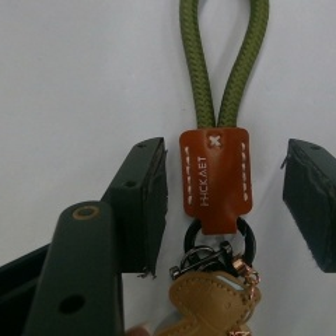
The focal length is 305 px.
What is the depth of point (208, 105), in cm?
11.3
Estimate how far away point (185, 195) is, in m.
0.113
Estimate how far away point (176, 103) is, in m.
0.118
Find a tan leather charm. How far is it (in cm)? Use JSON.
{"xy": [214, 303], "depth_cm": 11.2}
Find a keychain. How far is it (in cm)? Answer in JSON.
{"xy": [216, 176], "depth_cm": 11.0}
